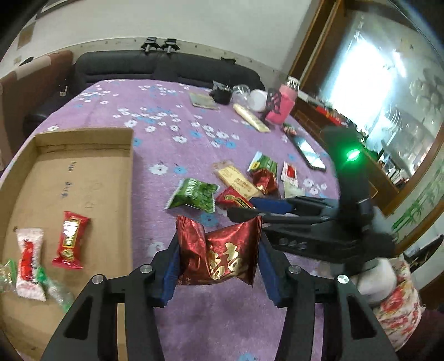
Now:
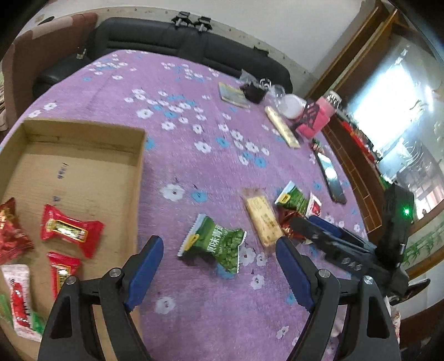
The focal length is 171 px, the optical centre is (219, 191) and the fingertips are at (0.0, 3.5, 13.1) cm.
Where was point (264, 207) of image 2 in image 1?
[234, 173]
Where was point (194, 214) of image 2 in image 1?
[177, 182]
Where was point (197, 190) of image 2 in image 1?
[178, 166]
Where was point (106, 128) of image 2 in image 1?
[102, 131]
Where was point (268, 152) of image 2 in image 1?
[238, 137]
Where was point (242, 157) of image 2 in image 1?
[214, 142]
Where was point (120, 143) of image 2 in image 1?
[114, 142]
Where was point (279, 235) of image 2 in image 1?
[255, 192]
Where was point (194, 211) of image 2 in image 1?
[176, 180]
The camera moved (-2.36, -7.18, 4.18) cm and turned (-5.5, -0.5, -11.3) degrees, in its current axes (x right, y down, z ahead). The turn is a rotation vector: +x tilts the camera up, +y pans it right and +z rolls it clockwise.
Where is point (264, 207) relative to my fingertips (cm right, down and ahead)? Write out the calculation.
Same point in image 1: (234, 173)
Lens distortion: small
With the camera's turn undone = (234, 173) rotated by (5.5, 0.5, 11.3) degrees = (241, 160)
Parallax in y = 160 − 207 = -47 px
Pixels from centre = 160 − 191 = -31 px
Depth = (focal length × move down − pixels from centre × move ahead) / parallax = (171 × (-7.18) − (-31) × 4.18) / (-47) = (-1227.78 − (-129.58)) / (-47) = -1098.2 / (-47) = 23.4 cm
Right of the camera = (x − centre x) × depth / focal length = (264 − 219) × 23.4 / 171 = 6.2 cm
Down from the camera = (y − centre y) × depth / focal length = (207 − 191) × 23.4 / 171 = 2.2 cm
Offset = (right, down, depth) − fingertips = (6.2, 2.2, 23.4) − (0.0, 3.5, 13.1) = (6.2, -1.3, 10.3) cm
Between the fingers? no
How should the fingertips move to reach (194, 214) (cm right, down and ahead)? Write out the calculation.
Same point in image 1: (177, 182)
Lens distortion: small
With the camera's turn undone = (177, 182) rotated by (5.5, 0.5, 11.3) degrees = (182, 158)
Parallax in y = 158 − 214 = -56 px
Pixels from centre = 158 − 191 = -33 px
Depth = (focal length × move down − pixels from centre × move ahead) / parallax = (171 × (-7.18) − (-33) × 4.18) / (-56) = (-1227.78 − (-137.94)) / (-56) = -1089.84 / (-56) = 19.5 cm
Right of the camera = (x − centre x) × depth / focal length = (194 − 219) × 19.5 / 171 = -2.9 cm
Down from the camera = (y − centre y) × depth / focal length = (214 − 191) × 19.5 / 171 = 2.6 cm
Offset = (right, down, depth) − fingertips = (-2.9, 2.6, 19.5) − (0.0, 3.5, 13.1) = (-2.9, -0.9, 6.4) cm
Between the fingers? no
